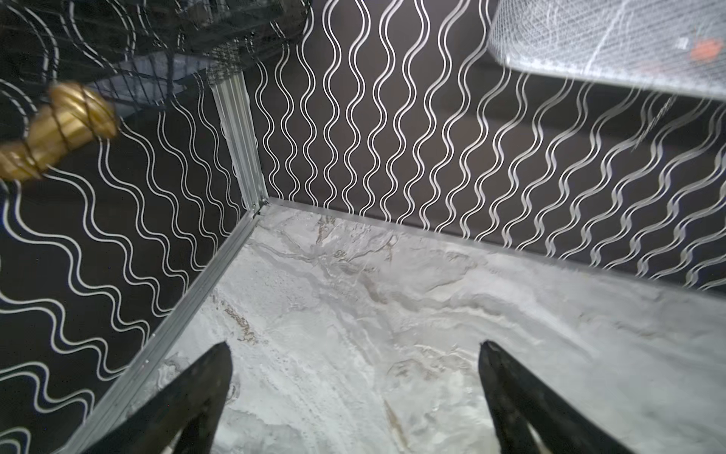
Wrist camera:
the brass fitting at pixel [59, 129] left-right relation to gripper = Left
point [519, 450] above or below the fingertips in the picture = Below
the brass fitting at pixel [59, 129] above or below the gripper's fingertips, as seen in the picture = Above
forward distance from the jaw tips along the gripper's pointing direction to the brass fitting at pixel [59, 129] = 6.5 cm
